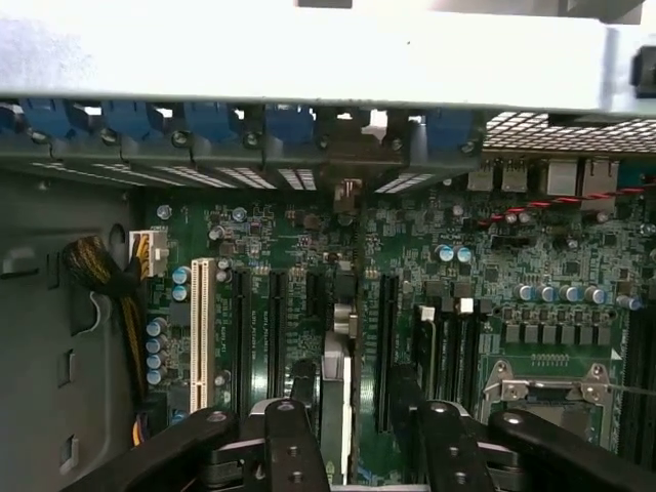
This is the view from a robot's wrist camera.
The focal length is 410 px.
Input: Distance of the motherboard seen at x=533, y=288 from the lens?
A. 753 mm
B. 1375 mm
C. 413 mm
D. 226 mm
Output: D. 226 mm
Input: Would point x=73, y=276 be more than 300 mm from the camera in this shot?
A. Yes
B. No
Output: B. No
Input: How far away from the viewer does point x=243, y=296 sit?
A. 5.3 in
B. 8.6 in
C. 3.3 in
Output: B. 8.6 in
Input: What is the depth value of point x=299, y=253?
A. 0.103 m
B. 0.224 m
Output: B. 0.224 m
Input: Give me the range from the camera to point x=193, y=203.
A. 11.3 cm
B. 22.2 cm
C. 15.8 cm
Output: B. 22.2 cm
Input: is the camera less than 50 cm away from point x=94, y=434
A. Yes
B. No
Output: A. Yes
